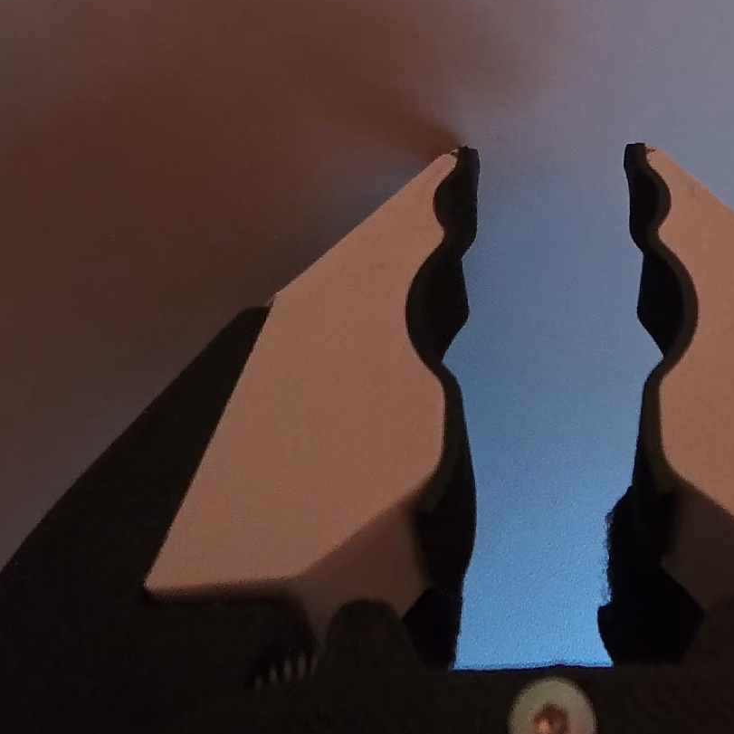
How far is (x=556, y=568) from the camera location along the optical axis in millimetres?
171

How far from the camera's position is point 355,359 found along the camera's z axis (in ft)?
0.30

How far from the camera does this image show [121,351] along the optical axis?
0.471 ft

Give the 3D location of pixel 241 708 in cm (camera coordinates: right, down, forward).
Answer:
(-0.7, 2.3, 6.1)

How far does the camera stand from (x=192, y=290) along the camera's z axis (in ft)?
0.47

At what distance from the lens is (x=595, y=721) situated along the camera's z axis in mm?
54

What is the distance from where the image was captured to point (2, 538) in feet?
0.48

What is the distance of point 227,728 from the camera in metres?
0.06

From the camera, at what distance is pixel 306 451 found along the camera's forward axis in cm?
8.2

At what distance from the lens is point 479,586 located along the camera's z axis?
0.17m
